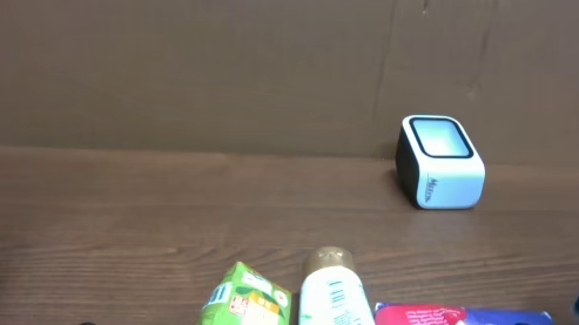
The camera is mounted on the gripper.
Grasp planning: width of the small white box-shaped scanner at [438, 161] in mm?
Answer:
110
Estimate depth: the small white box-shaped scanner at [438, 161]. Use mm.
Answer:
480
